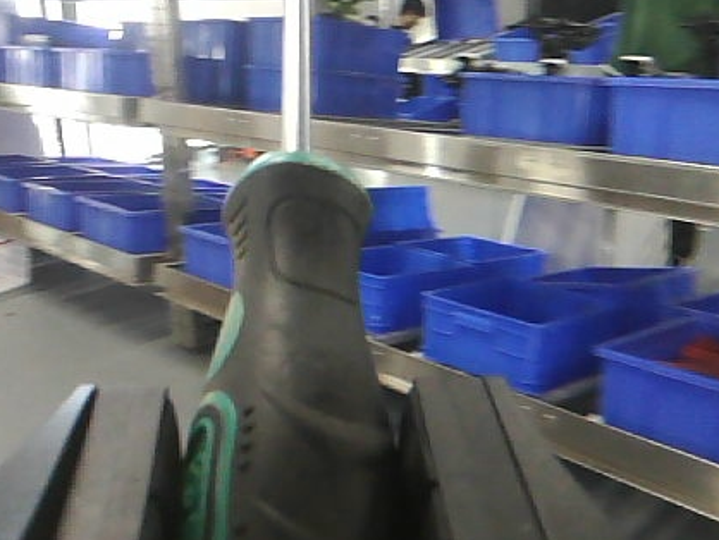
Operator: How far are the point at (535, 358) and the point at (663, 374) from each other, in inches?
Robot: Looks like 11.1 inches.
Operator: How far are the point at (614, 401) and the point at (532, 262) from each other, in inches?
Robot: Looks like 38.9 inches.
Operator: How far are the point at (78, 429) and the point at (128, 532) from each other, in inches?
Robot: Looks like 0.8 inches.
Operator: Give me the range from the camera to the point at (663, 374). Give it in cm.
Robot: Close to 164.8 centimetres.
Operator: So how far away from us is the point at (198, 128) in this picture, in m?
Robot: It's roughly 2.321 metres from the lens.
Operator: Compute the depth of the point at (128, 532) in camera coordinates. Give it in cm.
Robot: 8.2 centimetres or so.
